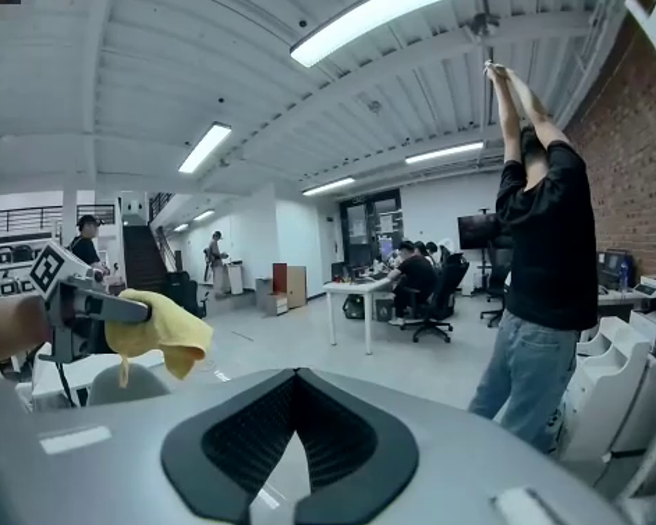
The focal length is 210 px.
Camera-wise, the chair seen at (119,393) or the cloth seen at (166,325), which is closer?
the cloth
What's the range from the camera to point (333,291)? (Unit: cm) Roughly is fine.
242 cm
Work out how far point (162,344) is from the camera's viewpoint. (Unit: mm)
199 mm
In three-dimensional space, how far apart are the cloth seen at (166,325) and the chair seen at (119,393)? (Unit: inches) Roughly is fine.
31 in
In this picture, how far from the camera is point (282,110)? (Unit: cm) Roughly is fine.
214 cm
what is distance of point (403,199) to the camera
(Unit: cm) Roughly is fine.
508 cm
